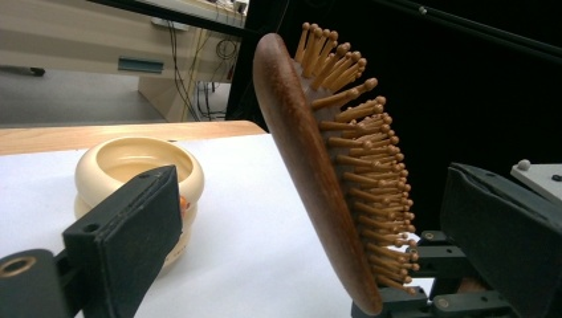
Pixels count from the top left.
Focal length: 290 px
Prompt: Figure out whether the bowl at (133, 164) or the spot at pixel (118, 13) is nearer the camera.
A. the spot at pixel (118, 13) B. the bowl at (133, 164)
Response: B

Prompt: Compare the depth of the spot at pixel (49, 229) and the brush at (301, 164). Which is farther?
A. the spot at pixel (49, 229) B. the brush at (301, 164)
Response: A

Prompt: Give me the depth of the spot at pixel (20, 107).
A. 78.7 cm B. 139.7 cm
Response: B

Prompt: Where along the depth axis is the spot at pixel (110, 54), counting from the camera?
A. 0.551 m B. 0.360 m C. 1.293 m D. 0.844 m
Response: C

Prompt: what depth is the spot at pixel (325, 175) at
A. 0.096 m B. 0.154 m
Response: A

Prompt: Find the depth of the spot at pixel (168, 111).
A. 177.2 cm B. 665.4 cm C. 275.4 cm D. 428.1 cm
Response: A

